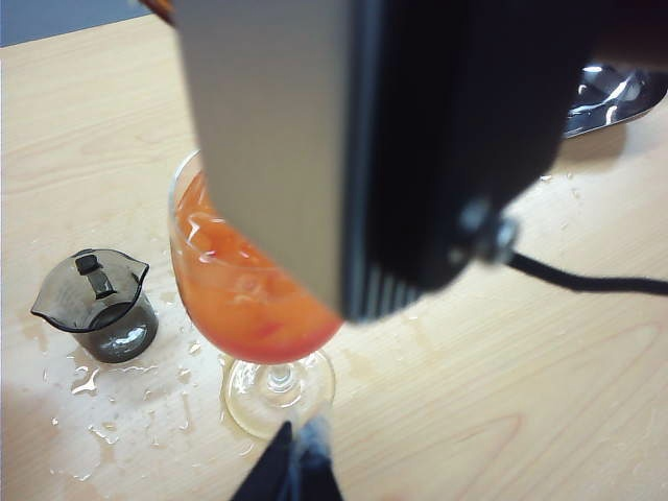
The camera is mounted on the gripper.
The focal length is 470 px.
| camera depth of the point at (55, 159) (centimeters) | 42.7 |
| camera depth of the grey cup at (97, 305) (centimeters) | 34.2 |
